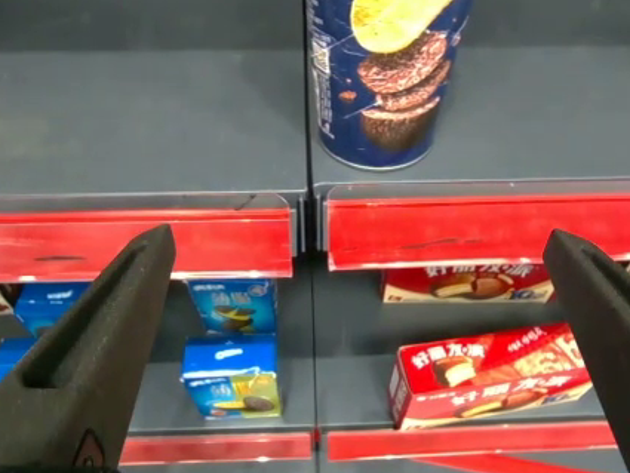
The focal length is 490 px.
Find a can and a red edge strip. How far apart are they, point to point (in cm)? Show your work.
Can: pixel (384, 33), depth ≈ 20.8 cm
Red edge strip: pixel (289, 445), depth ≈ 55.0 cm
Offset across the image ≈ 31.9 cm
Depth offset = 55.0 - 20.8 = 34.2 cm
Distance = sqrt(offset across the image^2 + depth offset^2) = sqrt(31.9^2 + 34.2^2) = 46.8 cm
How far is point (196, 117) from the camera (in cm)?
28.6
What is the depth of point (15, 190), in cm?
25.5
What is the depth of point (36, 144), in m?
0.273
